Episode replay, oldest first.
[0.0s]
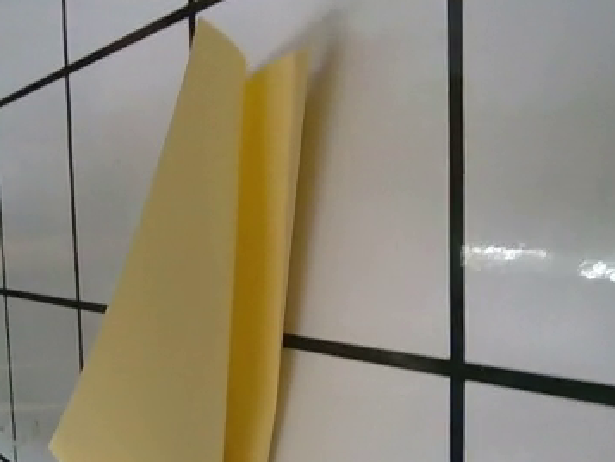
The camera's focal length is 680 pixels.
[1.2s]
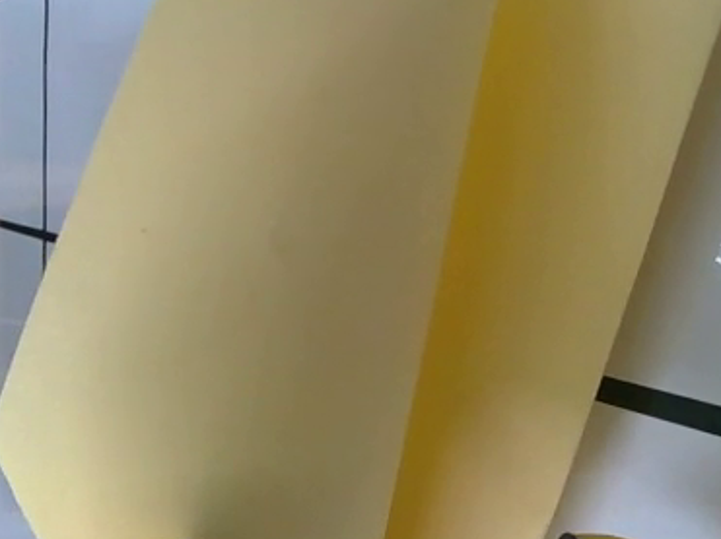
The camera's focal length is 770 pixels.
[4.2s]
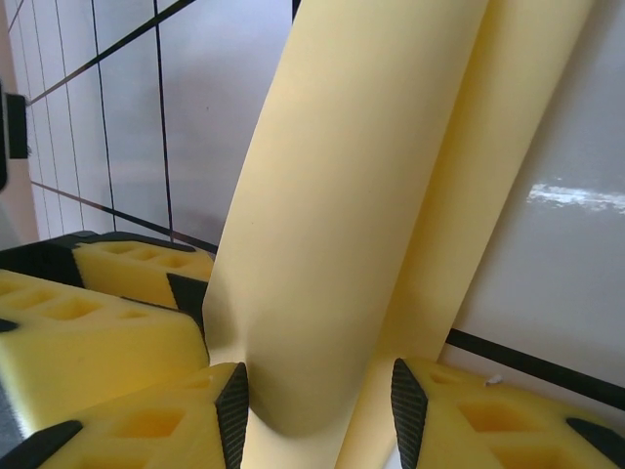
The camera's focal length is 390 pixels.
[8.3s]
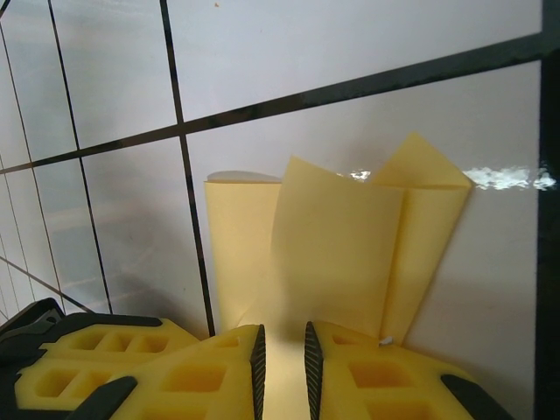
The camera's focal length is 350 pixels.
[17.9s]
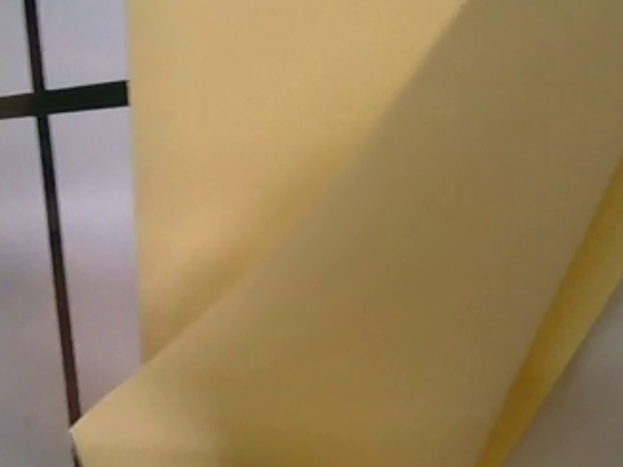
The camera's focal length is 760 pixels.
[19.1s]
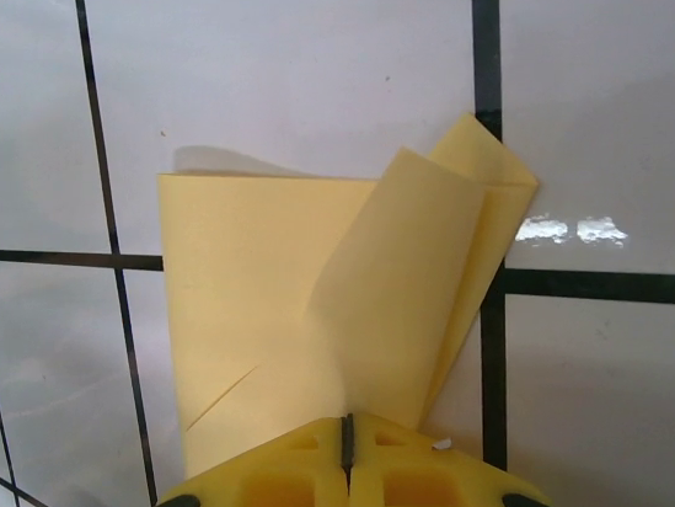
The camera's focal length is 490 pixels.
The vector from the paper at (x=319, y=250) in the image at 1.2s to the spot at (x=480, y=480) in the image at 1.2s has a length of 47 mm.
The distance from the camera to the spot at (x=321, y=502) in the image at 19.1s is 61 mm.
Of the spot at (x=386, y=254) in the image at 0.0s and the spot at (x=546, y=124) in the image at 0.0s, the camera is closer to the spot at (x=546, y=124) in the image at 0.0s.
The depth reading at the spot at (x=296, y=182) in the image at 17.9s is 90 mm.
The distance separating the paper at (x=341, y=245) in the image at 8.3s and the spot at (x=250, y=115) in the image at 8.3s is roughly 43 mm.
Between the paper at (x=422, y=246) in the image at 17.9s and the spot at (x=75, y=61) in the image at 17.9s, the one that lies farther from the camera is the spot at (x=75, y=61) in the image at 17.9s.
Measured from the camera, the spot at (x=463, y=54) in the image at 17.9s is 75 mm away.
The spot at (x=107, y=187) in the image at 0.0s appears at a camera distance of 267 mm.
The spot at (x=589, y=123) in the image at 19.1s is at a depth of 65 mm.
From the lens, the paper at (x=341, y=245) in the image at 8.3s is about 80 mm away.
